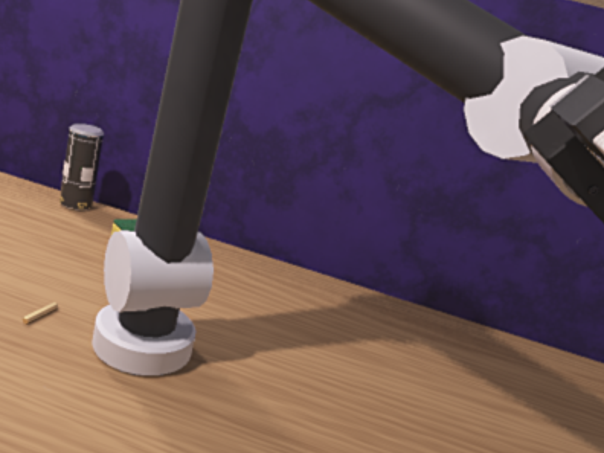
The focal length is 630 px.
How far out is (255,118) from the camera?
3.365ft

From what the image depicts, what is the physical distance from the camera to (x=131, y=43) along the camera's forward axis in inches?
40.34

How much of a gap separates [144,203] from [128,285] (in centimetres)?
8.2

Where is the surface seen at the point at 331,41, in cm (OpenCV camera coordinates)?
(4.5, -28.7, 97.0)

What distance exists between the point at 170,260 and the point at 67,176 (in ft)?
1.454

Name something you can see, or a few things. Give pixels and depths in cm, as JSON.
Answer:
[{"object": "can", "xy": [81, 167], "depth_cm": 97.3}]

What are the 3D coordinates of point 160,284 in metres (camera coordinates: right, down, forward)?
(-0.143, 0.058, 0.623)

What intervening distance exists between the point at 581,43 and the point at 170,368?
28.57 inches

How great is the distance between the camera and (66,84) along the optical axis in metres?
1.065

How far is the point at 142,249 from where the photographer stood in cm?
61.8

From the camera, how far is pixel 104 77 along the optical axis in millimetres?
1049

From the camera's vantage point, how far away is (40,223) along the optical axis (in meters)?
0.924

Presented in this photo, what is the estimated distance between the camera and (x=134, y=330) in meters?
0.652

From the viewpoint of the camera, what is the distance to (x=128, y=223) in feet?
3.031
